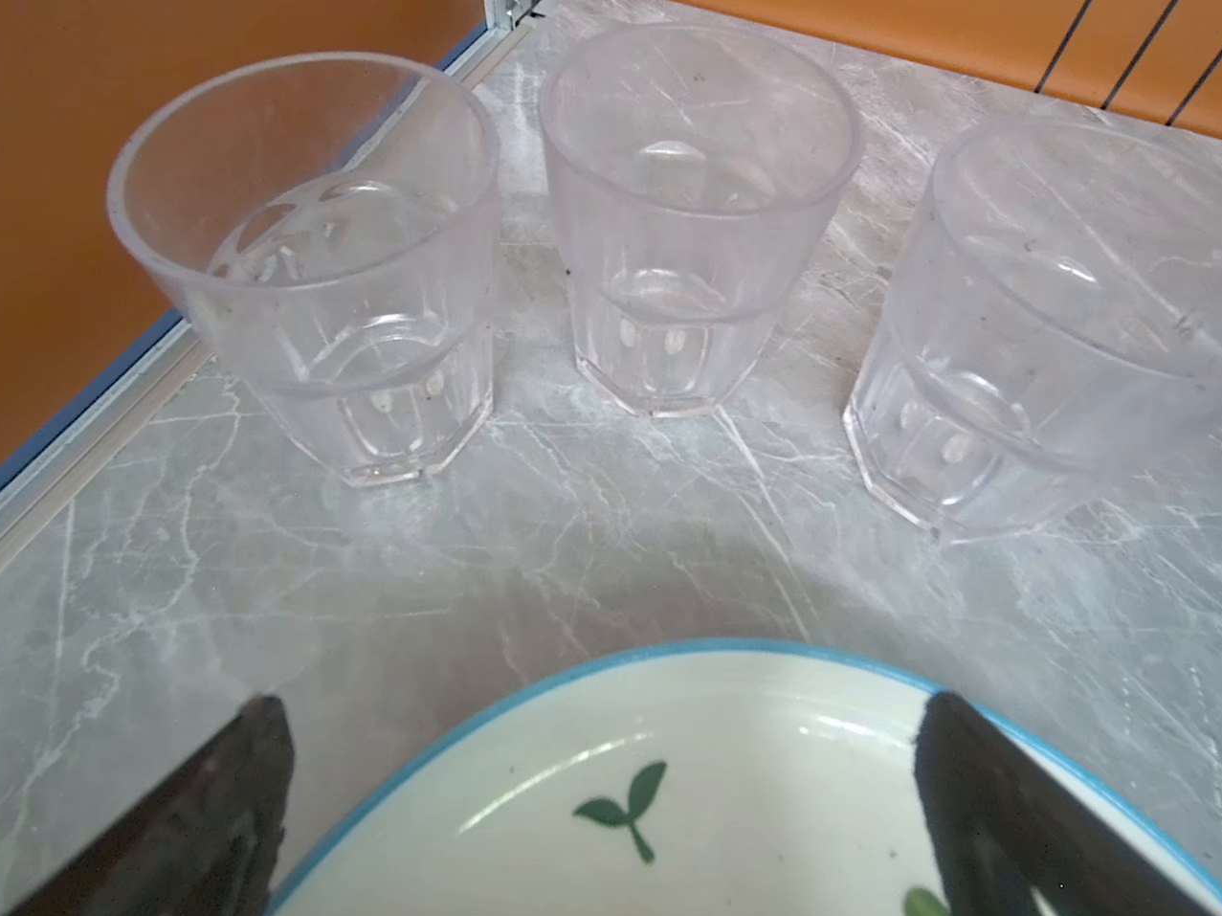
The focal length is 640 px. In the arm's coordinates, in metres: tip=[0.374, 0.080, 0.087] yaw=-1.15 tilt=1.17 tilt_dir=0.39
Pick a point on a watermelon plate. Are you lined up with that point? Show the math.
Watermelon plate: pixel (708, 794)
Spot straight below the gripper: (591, 784)
Error right in the picture ≈ 0.023 m
Error up in the picture ≈ 0.000 m
Picture right, in the arm's axes = (cos(yaw), sin(yaw)) = (cos(-1.15), sin(-1.15)) = (0.408, -0.913)
Picture up, in the arm's axes = (-sin(yaw), cos(yaw)) = (0.913, 0.408)
Move = error right × picture right + error up × picture up = 0.023 × (0.408, -0.913) + 0.000 × (0.913, 0.408) = (0.009, -0.021) m
New position = tip + move = (0.374, 0.080) + (0.009, -0.021) = (0.383, 0.059) m
Length of the move = √(0.009² + (-0.021)²) = 0.023 m
Lined up (within 0.02 m)? 0.023 ≥ 0.02, so no
